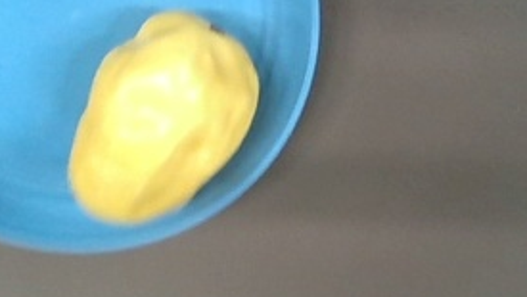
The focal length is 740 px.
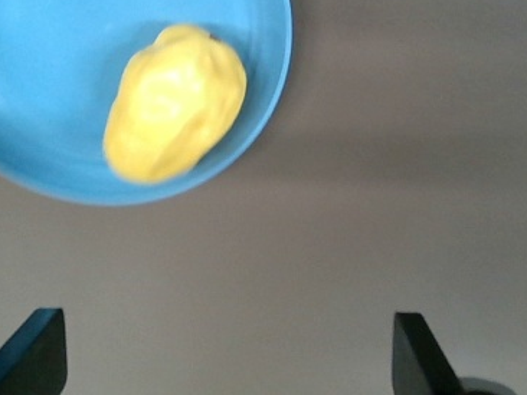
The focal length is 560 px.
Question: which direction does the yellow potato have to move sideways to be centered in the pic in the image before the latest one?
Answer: Right.

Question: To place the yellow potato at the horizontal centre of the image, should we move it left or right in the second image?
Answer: Right.

